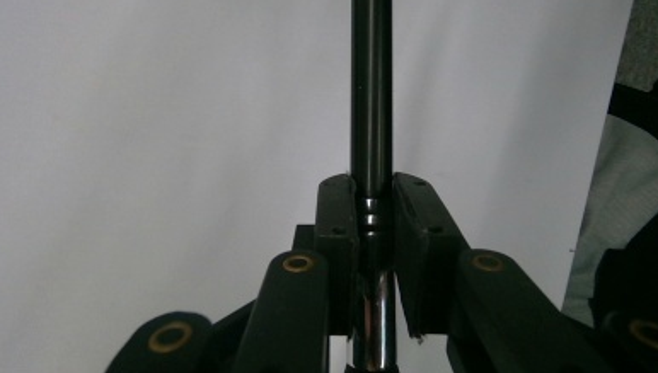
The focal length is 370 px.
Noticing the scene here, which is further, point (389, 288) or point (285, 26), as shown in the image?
point (285, 26)

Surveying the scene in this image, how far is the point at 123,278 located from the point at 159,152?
0.067 meters

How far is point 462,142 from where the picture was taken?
0.637 feet

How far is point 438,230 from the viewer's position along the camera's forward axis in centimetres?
7.4

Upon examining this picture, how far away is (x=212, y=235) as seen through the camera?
189 millimetres

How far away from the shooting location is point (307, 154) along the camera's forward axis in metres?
0.197

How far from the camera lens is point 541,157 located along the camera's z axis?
7.49 inches

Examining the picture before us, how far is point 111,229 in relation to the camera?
0.192 meters

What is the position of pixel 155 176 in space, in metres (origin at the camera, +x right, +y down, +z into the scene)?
(-0.092, -0.005, 0.198)

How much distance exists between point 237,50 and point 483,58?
0.140 m

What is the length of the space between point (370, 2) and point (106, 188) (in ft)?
0.575

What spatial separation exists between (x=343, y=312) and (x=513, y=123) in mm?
165

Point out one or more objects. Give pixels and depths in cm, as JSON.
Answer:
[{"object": "handle", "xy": [370, 82], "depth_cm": 8.7}, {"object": "silver ferrule", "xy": [370, 319], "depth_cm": 8.8}]

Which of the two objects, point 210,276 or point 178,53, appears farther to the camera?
point 178,53

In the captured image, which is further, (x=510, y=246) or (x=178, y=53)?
(x=178, y=53)

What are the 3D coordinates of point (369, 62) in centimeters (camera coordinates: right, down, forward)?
(1.0, -2.9, 8.7)

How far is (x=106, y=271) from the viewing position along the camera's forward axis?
0.187m

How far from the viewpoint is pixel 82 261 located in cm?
18.9
